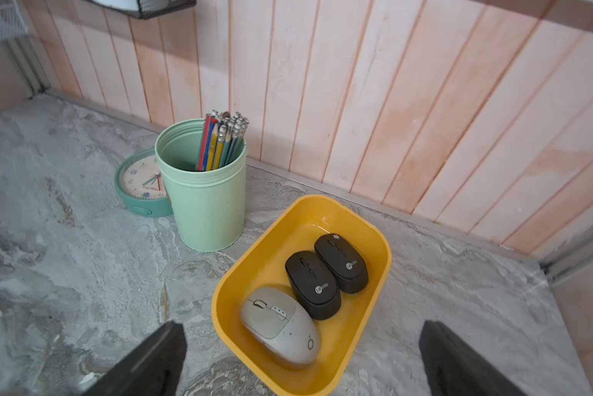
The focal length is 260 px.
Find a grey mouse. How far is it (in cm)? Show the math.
Pixel: (278, 326)
Edge pixels: (248, 296), (318, 354)
Size in pixels = sqrt((318 - 248)**2 + (354 - 296)**2) = 91 px
Actual size ~ 10.9 cm
Depth = focal length * actual size / size in pixels = 260 * 10.9 / 91 = 31.1 cm
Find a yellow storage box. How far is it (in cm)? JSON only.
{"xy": [302, 216], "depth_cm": 43.5}
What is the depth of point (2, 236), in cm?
35.6
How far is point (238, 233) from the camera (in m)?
0.41
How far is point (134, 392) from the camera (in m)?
0.07
